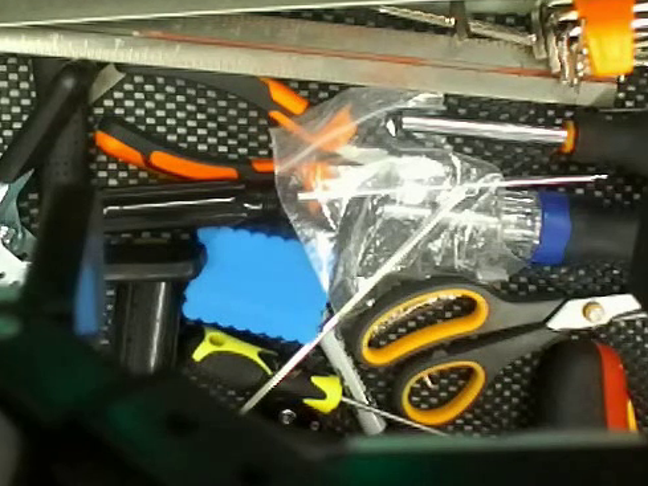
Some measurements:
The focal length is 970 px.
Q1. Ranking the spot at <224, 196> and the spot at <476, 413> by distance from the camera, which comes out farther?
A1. The spot at <476, 413>

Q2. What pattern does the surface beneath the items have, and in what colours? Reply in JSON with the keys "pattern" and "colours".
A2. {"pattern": "checkered weave", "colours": ["black", "light grey"]}

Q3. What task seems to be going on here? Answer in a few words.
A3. Picking through a tool drawer

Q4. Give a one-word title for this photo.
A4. Tools

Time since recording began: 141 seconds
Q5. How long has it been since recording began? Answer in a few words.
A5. 141 seconds

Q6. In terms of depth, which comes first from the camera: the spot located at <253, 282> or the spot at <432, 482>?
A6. The spot at <432, 482>

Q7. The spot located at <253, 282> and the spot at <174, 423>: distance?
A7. 38.4 cm

